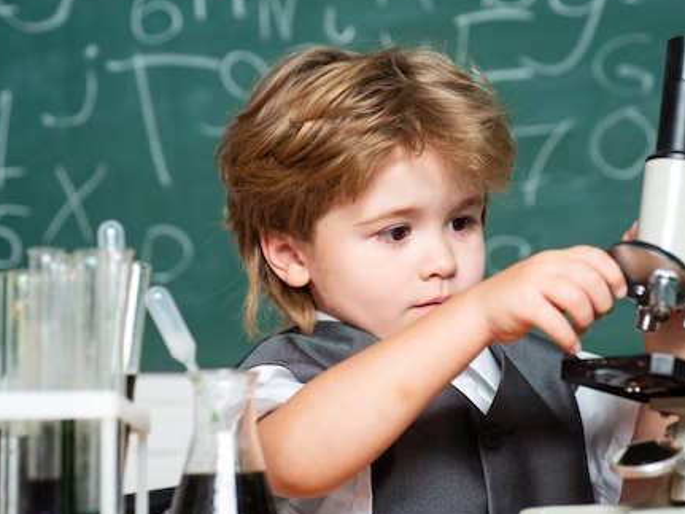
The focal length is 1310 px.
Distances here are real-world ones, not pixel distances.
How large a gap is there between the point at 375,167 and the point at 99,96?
125 cm

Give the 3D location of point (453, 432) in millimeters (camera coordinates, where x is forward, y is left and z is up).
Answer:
(1408, -120, -188)

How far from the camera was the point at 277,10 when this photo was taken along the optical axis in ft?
8.43

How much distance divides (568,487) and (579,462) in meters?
0.04

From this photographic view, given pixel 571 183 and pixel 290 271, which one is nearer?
pixel 290 271

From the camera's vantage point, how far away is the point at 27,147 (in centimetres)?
255

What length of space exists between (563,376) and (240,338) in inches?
59.1

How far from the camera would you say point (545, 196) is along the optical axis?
2.51 m

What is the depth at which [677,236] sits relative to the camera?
3.31 feet

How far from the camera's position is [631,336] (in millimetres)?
2456

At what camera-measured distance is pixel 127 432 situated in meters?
0.98

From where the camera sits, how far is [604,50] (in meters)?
2.54

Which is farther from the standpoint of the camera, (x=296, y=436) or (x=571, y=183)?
(x=571, y=183)

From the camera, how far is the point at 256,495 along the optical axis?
0.91 metres

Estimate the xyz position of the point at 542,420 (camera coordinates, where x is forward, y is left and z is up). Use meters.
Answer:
(1.46, -0.22, -0.18)

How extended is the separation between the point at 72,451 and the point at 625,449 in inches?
17.0

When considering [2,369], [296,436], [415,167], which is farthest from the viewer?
[415,167]

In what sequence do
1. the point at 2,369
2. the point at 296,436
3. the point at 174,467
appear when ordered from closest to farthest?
the point at 2,369 < the point at 296,436 < the point at 174,467

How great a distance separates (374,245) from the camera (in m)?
1.45

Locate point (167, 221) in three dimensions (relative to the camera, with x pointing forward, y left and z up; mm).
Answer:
(2526, 336, 67)

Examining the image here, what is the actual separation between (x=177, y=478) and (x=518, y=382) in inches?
44.5

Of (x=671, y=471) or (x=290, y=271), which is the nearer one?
(x=671, y=471)

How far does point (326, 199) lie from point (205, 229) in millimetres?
1059
